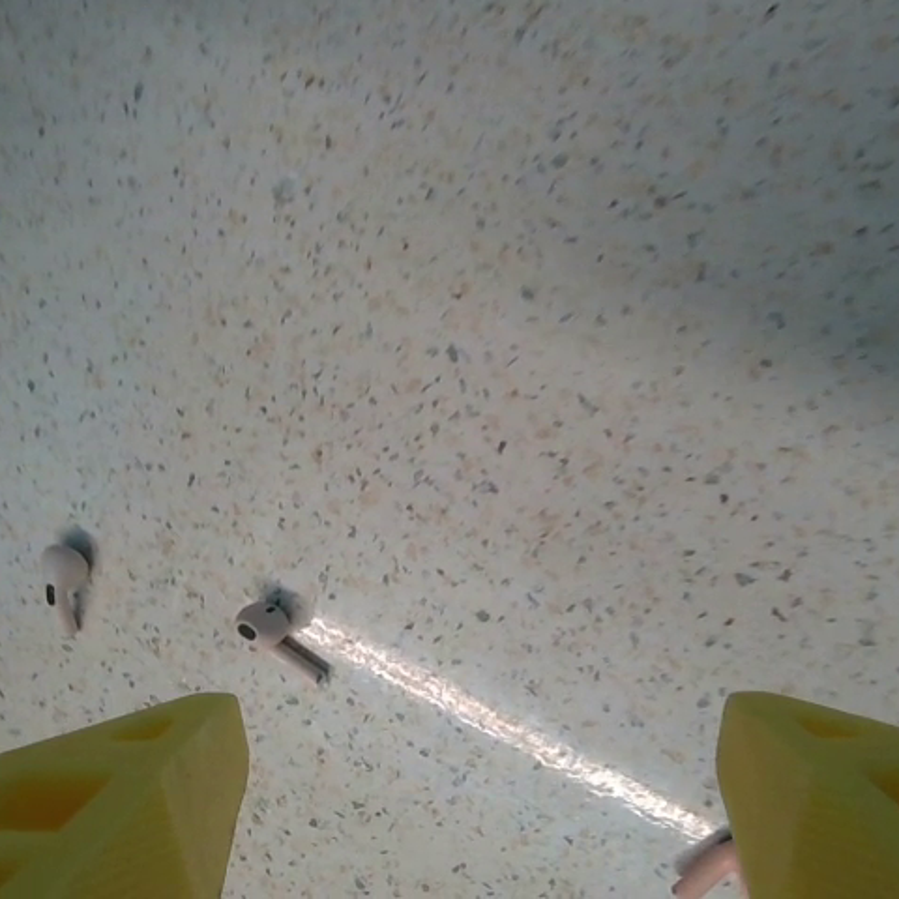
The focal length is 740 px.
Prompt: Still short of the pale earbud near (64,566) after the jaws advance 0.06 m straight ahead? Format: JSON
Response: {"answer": true}

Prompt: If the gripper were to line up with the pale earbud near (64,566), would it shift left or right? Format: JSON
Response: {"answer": "left"}

